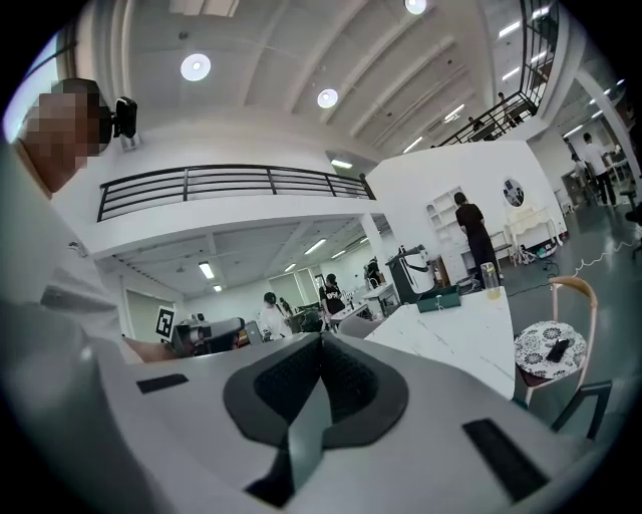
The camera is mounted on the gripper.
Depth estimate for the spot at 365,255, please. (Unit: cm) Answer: 690 cm
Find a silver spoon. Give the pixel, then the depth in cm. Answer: No silver spoon in this image
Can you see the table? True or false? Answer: True
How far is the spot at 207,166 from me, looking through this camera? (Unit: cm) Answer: 199 cm
